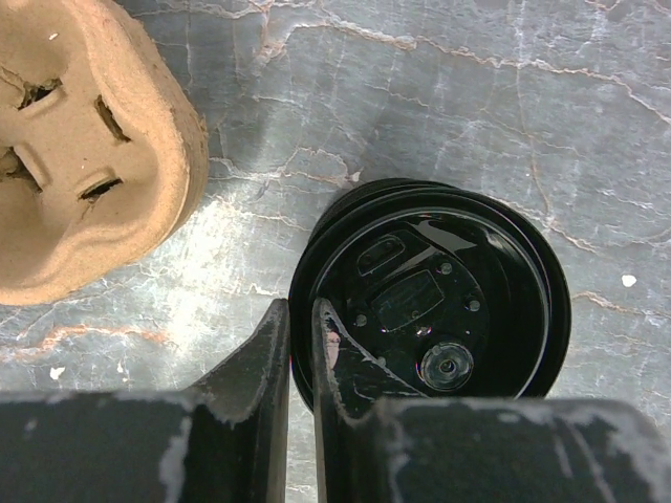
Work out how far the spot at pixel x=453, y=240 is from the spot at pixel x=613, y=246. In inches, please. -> Approx. 5.6 inches
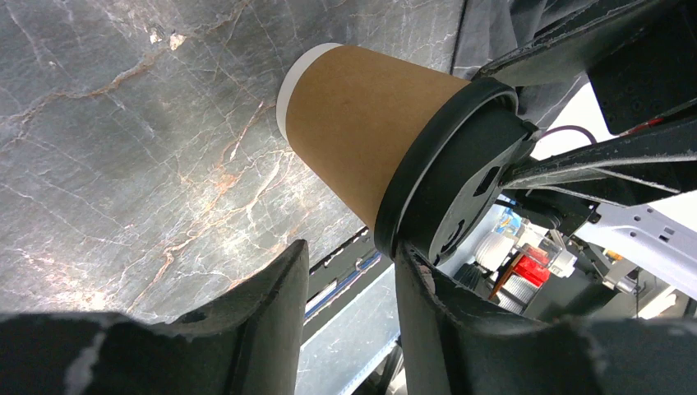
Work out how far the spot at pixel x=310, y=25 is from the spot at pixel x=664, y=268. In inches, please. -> Approx. 17.2 inches
